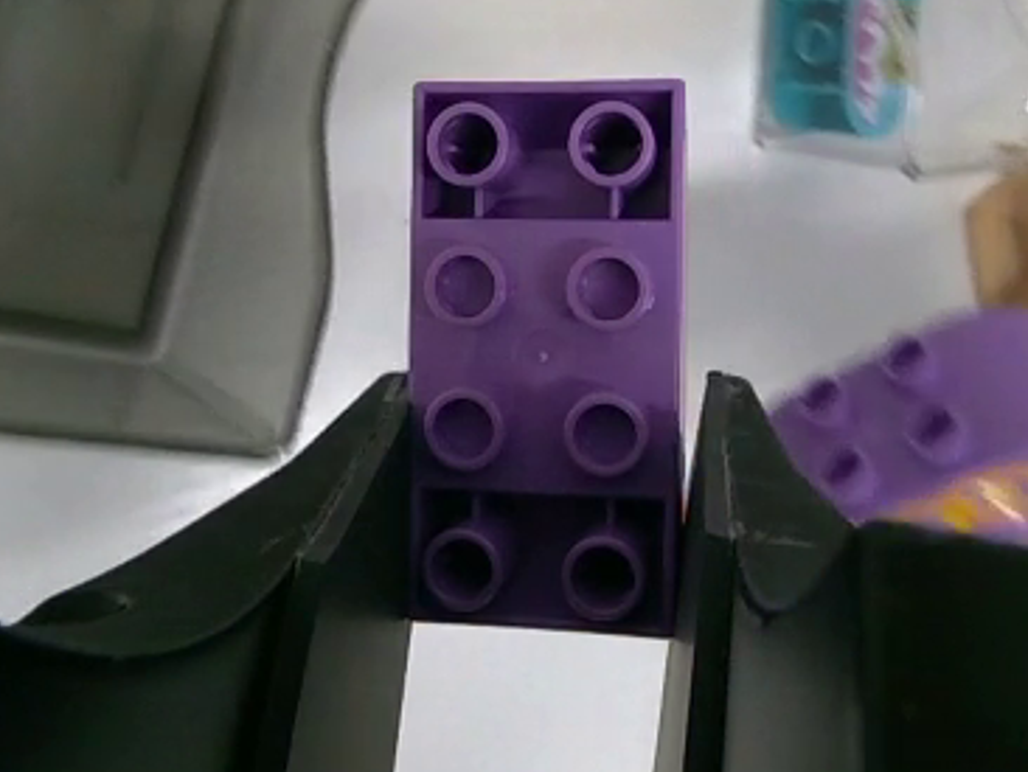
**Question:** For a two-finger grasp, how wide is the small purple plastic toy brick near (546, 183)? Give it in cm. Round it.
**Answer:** 3 cm

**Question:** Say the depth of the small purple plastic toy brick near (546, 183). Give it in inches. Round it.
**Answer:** 5 in

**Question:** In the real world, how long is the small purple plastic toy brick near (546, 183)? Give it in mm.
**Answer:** 64 mm

